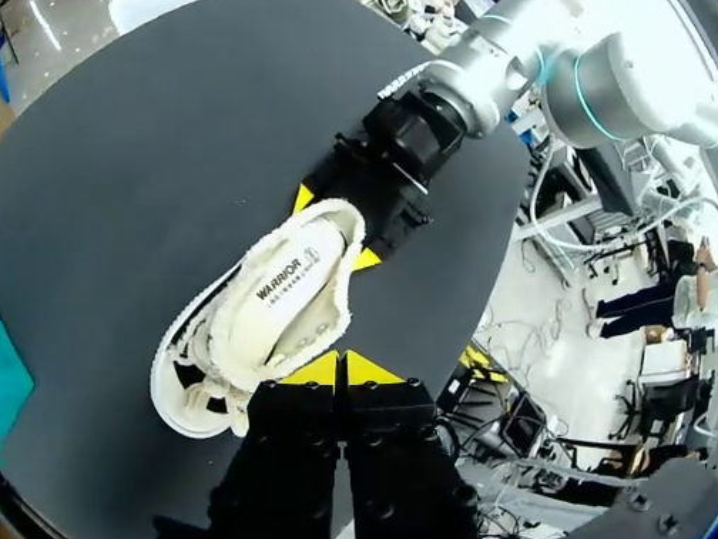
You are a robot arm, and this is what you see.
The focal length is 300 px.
Depth to the surface at (527, 429), please.
0.901 meters.

Distance from camera: which is greater, the surface at (358, 50) or the surface at (221, 103)?
The surface at (358, 50).

is the surface at (372, 290) closer than 0.2 meters to the camera
Answer yes or no.
No.

